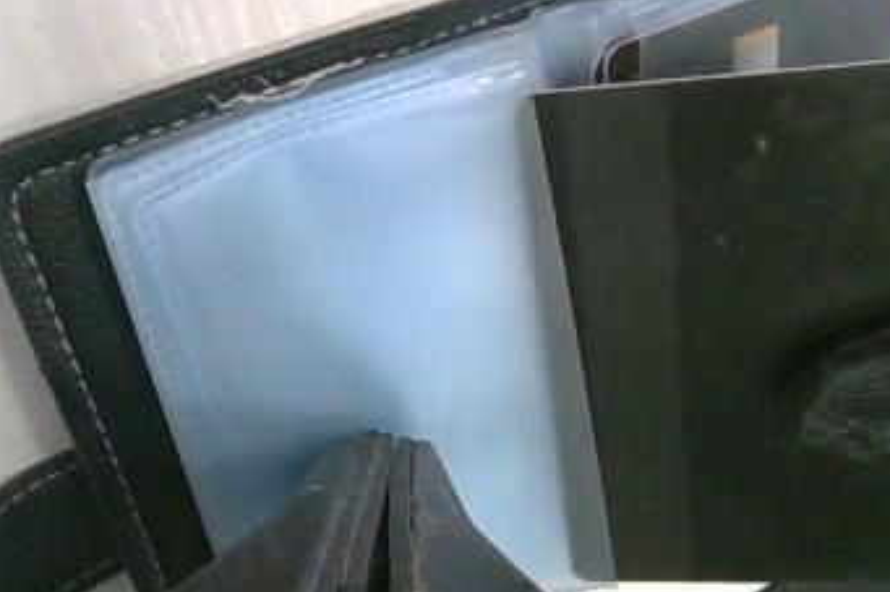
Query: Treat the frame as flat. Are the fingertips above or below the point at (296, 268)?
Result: In the frame, the fingertips are below the point at (296, 268).
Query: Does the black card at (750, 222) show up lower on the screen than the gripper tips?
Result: No.
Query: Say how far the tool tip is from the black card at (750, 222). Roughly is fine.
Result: The black card at (750, 222) is 2 inches away.
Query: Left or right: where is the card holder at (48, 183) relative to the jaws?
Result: left
